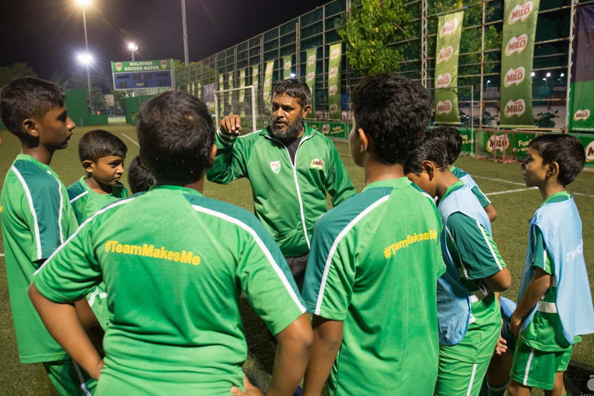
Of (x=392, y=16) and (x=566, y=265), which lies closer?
(x=566, y=265)

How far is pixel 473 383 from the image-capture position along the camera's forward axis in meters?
2.00

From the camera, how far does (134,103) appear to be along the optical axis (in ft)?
173

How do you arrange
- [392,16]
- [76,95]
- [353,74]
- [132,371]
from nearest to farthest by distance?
[132,371] < [392,16] < [353,74] < [76,95]

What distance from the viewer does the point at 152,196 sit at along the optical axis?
1180 mm

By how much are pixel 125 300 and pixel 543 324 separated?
6.83 feet

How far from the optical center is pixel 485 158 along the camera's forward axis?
1433 cm

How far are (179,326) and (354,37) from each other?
19739mm

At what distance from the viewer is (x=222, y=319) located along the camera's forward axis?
3.92 ft

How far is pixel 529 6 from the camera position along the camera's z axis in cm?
1260

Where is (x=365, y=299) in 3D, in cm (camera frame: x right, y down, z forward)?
(24, 36, 143)

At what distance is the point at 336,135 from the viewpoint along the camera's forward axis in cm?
2160

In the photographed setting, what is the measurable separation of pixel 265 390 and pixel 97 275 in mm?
2136

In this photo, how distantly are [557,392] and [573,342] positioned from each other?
0.32 meters

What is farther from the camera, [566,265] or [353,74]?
[353,74]

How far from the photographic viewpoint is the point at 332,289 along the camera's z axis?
1.36 m

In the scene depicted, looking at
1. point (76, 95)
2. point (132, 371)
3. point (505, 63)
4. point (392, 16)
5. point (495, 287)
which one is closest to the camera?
point (132, 371)

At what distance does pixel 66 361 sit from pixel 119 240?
3.84 feet

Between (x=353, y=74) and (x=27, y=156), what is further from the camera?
(x=353, y=74)

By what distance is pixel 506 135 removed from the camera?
13.5 meters

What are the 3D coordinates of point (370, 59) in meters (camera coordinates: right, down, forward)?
(3.45, -6.45, 18.63)

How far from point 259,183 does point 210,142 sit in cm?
185

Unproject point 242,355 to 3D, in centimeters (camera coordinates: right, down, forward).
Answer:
(-17, 49, 125)
